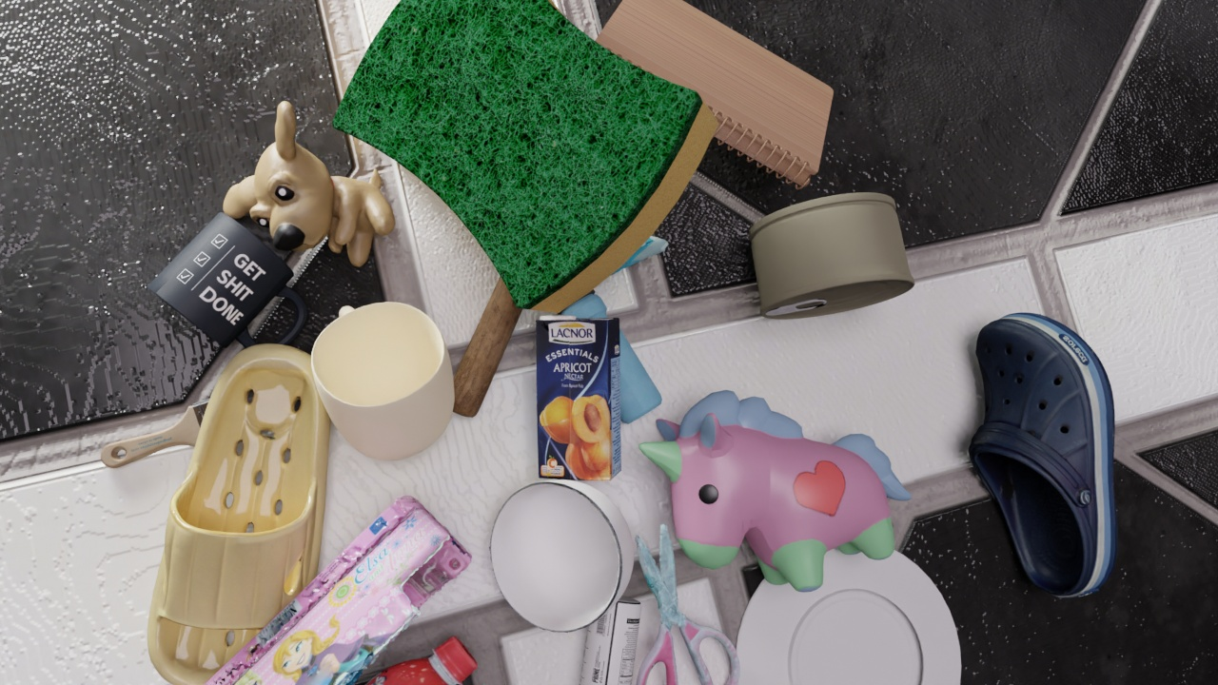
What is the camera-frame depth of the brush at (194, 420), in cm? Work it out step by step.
Opposite edges: (100, 458), (287, 393)
Actual span across the line of sight ≈ 15.4 cm
Apparent span = sqrt((287 - 100)^2 + (458 - 393)^2) = 198 px
Focal length ≈ 870 px
Depth = focal length * actual span / apparent span = 870 * 15.4 / 198 = 67.7 cm
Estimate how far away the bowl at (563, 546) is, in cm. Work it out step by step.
Opposite edges: (563, 480), (563, 632)
Actual span across the line of sight ≈ 11.9 cm
Apparent span = 632 - 480 = 152 px
Depth = focal length * actual span / apparent span = 870 * 11.9 / 152 = 68.1 cm
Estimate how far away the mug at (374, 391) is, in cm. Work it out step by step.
Opposite edges: (383, 302), (383, 461)
Actual span across the line of sight ≈ 12.2 cm
Apparent span = 461 - 302 = 159 px
Depth = focal length * actual span / apparent span = 870 * 12.2 / 159 = 66.8 cm
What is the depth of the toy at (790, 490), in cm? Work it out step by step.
Opposite edges: (638, 447), (890, 518)
Actual span across the line of sight ≈ 21.5 cm
Apparent span = sqrt((890 - 638)^2 + (518 - 447)^2) = 262 px
Depth = focal length * actual span / apparent span = 870 * 21.5 / 262 = 71.4 cm
